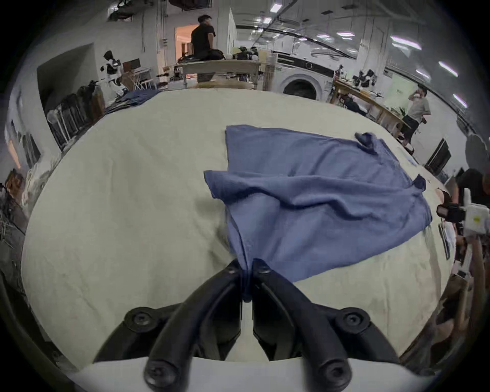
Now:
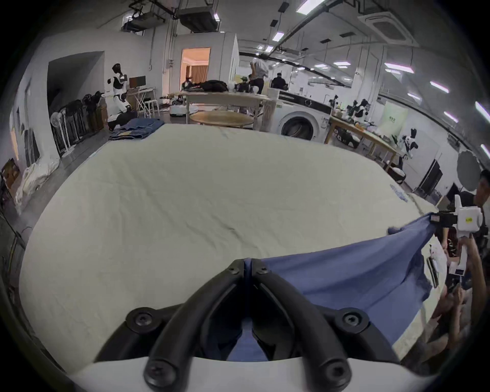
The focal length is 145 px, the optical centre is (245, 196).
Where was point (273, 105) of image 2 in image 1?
[272, 69]
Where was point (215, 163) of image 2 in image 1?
[209, 112]
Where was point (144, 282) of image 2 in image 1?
[125, 218]
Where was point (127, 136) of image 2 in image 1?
[123, 106]
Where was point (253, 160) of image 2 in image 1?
[249, 109]
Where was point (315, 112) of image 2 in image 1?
[317, 75]
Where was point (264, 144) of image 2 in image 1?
[262, 99]
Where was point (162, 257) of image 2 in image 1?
[147, 191]
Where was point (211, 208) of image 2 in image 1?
[203, 145]
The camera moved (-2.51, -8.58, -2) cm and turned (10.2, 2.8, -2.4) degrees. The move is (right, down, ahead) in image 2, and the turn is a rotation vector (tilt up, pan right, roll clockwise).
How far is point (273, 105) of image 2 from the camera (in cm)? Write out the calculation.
In image 1: (272, 69)
Lens distortion: too large to triangulate
Estimated depth ~ 115.5 cm
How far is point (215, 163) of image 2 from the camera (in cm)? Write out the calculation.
In image 1: (209, 112)
Lens distortion: too large to triangulate
Estimated depth ~ 45.5 cm
